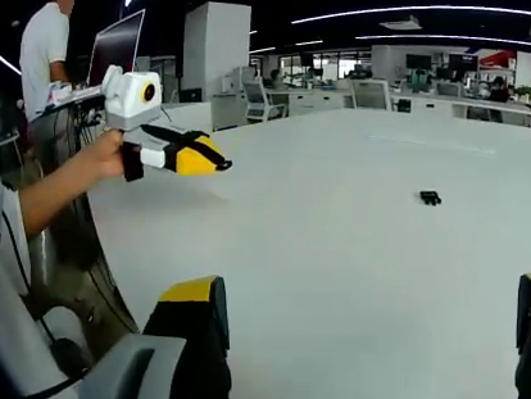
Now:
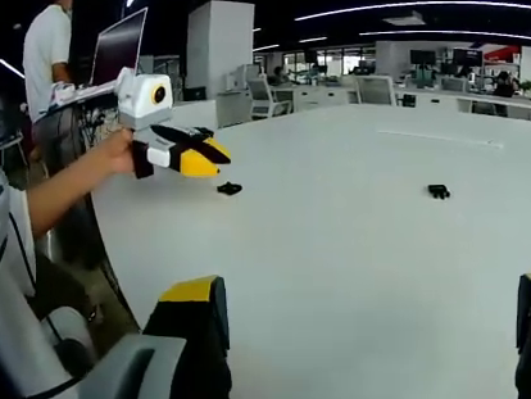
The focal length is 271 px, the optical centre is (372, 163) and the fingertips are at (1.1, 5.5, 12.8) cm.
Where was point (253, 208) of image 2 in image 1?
[249, 211]
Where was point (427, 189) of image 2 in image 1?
[419, 195]
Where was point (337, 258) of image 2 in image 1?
[328, 264]
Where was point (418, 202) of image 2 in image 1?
[410, 207]
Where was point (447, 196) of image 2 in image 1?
[438, 202]
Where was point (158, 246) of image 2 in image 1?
[153, 251]
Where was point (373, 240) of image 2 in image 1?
[364, 246]
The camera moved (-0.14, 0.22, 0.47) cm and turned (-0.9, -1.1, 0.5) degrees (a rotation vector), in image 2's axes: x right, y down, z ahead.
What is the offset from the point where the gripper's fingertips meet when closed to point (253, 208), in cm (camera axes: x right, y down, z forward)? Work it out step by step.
In image 1: (249, 211)
Lens distortion: too large to triangulate
Depth by eye ≈ 26.7 cm
Right of the camera ≈ -12.7 cm
Down from the camera ≈ 4.8 cm
From the fingertips = (right, down, depth) − fingertips = (-12.7, 4.8, 26.7) − (1.1, 5.5, 12.8) = (-13.8, -0.7, 13.9) cm
If I closed now, would that point be between the fingertips? no
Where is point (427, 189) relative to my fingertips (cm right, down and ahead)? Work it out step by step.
In image 1: (419, 195)
Lens distortion: small
Corrected for the turn = (419, 195) rotated by (0.9, 1.1, -0.5) degrees = (425, 190)
Parallax in x = 425 − 427 = -2 px, too small to triangulate
Depth by eye ≈ 33.1 cm
Right of the camera ≈ 6.9 cm
Down from the camera ≈ 3.2 cm
From the fingertips = (right, down, depth) − fingertips = (6.9, 3.2, 33.1) − (1.1, 5.5, 12.8) = (5.8, -2.3, 20.3) cm
If I closed now, would that point be between the fingertips? no
